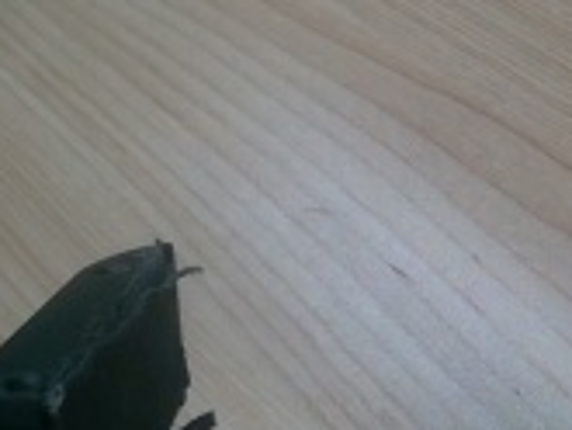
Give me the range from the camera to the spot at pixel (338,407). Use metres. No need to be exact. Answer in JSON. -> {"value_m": 0.15}
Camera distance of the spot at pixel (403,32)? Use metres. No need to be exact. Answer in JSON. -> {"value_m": 0.20}
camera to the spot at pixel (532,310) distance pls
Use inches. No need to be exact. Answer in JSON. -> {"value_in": 6}
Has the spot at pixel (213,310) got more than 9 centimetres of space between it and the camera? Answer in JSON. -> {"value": true}
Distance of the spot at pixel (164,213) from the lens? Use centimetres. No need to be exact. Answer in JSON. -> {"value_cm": 19}
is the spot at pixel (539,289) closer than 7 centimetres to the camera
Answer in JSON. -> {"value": false}
